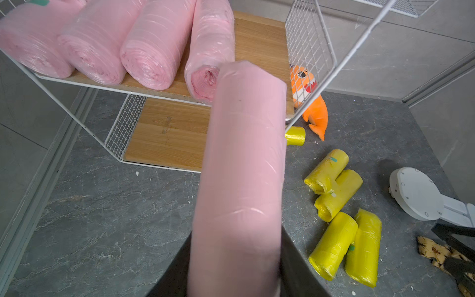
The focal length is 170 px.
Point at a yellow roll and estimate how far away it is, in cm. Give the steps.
Position in the image: (325, 258)
Opposite edges: (317, 272), (352, 218)
Size in pixels = sqrt((352 - 317)**2 + (272 - 218)**2) = 64 px
Actual size ~ 13.6 cm
Depth = focal length * actual size / size in pixels = 170 * 13.6 / 64 = 36.1 cm
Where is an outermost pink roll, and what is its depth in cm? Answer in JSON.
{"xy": [235, 255], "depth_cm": 6.3}
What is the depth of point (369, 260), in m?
0.34
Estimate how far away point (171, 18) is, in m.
0.18
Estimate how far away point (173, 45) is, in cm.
17.5
